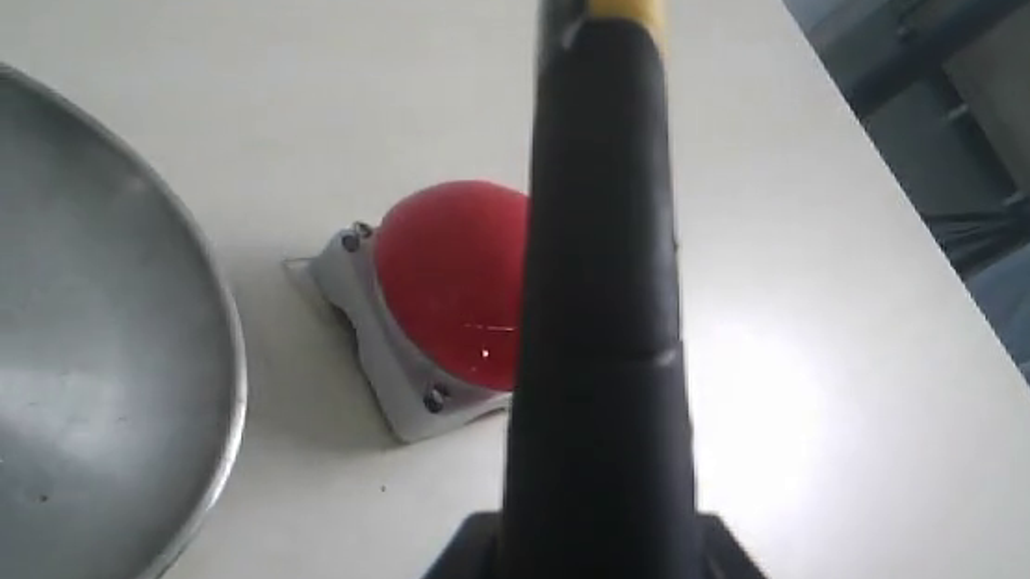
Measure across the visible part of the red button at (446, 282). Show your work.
Real span ≈ 7.1 cm
Endpoints: (441, 365), (454, 182)
Span in the image = √((454 - 441)² + (365 - 182)²) = 183 px
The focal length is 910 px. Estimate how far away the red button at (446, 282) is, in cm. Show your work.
Depth = focal length × real span / span in the image = 910 × 7.1 / 183 = 35.3 cm
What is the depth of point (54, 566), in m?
0.248
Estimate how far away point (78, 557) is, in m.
0.252
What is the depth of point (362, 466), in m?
0.337
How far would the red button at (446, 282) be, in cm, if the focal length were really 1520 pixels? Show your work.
Depth = focal length × real span / span in the image = 1520 × 7.1 / 183 = 59.0 cm
